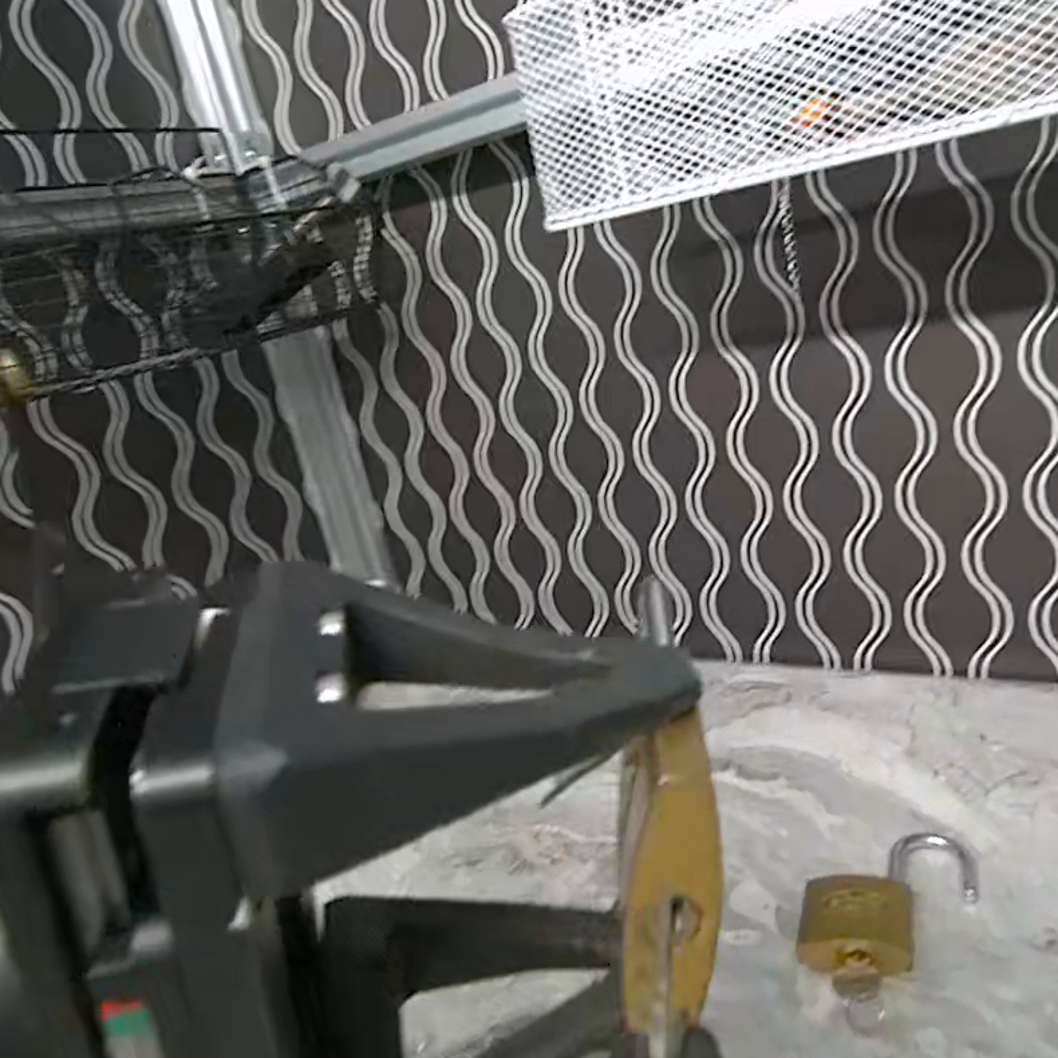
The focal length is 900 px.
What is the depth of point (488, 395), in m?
0.76
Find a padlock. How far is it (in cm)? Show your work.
Position in the image: (855, 924)
Edge pixels: (798, 936), (912, 936)
Span in pixels = 912 - 798 = 114 px
Physical span: about 4.8 cm
Depth = focal length * physical span / span in pixels = 900 * 4.8 / 114 = 37.9 cm
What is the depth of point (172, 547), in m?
0.73
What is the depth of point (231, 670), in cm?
13.0
